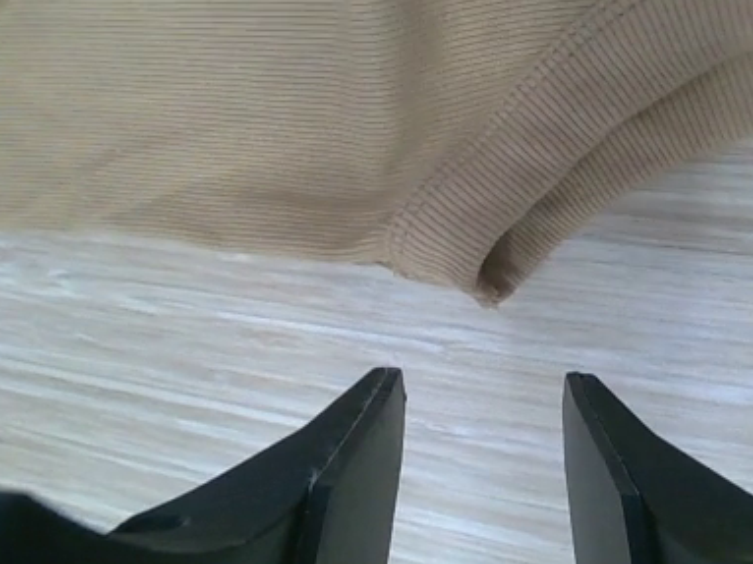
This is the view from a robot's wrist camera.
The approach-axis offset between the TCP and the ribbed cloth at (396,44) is 81 millimetres.
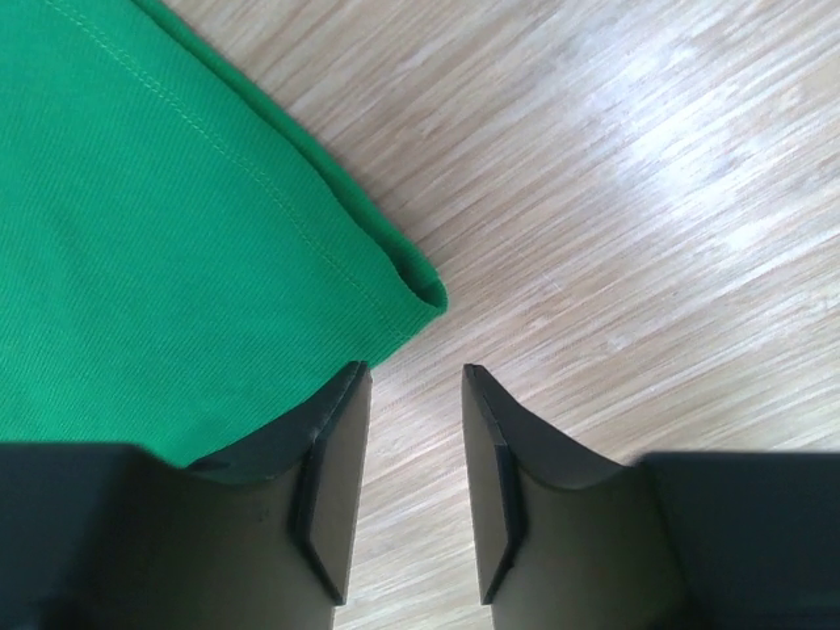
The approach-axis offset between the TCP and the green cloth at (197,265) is 43 millimetres.
